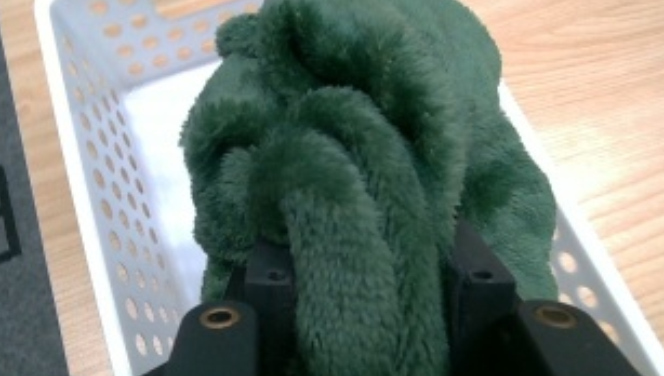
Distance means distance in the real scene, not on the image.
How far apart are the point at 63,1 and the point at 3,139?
2.965 feet

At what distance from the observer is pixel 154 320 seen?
18.7cm

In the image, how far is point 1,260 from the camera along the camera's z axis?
2.762ft

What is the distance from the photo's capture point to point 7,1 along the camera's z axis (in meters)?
0.299

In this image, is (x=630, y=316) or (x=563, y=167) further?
(x=563, y=167)

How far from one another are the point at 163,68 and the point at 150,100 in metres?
0.020

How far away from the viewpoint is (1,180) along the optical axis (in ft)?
2.939

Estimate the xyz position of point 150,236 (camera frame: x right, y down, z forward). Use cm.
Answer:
(-8.9, 2.4, 22.4)

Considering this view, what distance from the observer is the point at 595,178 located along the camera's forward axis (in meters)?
0.261

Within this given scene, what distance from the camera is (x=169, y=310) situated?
209 mm

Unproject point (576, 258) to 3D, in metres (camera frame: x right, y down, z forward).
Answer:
(0.090, 0.026, 0.176)

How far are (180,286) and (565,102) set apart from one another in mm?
236

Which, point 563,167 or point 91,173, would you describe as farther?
point 563,167

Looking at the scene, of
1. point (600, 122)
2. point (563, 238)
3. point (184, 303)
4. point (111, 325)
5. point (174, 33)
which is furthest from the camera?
point (600, 122)

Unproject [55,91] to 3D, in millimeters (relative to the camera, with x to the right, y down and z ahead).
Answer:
(-112, -39, 186)

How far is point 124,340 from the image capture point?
0.503ft

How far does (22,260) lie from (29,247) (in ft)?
0.086

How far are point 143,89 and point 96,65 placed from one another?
0.036 meters

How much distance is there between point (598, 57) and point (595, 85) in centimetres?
2.0

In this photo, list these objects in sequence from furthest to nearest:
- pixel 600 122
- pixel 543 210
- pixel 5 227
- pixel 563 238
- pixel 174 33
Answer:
pixel 5 227 > pixel 600 122 > pixel 174 33 > pixel 563 238 > pixel 543 210

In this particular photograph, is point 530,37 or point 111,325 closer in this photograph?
point 111,325

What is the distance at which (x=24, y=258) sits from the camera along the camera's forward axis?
843mm

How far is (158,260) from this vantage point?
0.224 meters
